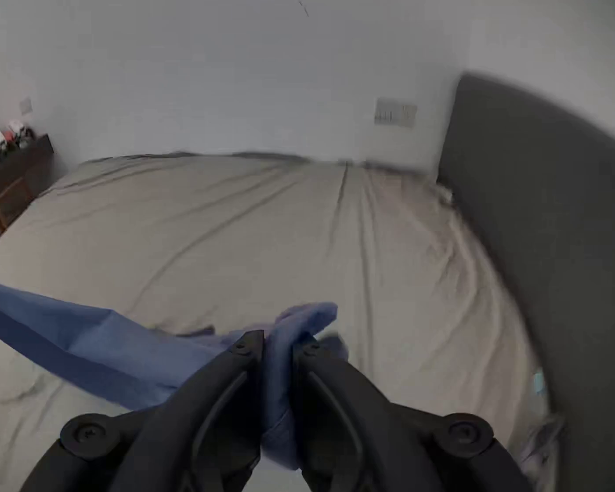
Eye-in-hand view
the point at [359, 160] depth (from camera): 1068 millimeters.
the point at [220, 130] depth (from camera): 971 millimeters.
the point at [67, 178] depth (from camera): 876 millimeters.
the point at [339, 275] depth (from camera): 586 millimeters.
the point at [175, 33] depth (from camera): 651 millimeters.
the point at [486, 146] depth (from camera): 642 millimeters.
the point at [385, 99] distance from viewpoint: 868 millimeters.
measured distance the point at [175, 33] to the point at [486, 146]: 1220 millimeters.
